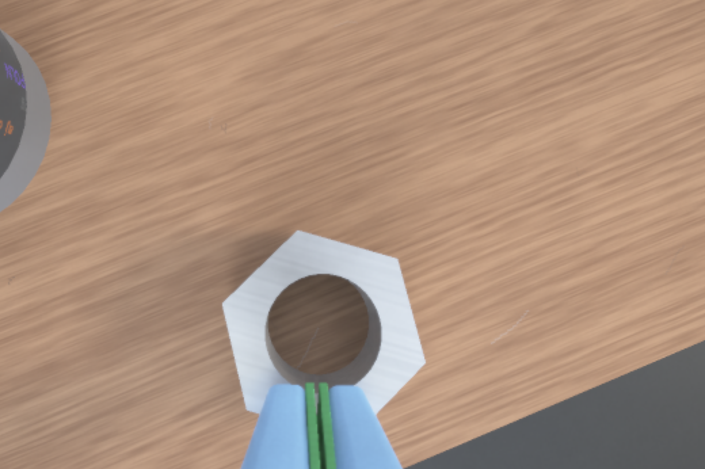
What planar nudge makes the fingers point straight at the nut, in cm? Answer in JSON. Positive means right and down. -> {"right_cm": 1.6, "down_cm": -0.8}
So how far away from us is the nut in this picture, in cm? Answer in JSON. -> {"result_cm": 12.9}
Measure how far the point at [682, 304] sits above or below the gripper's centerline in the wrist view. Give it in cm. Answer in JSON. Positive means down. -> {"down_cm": -0.2}
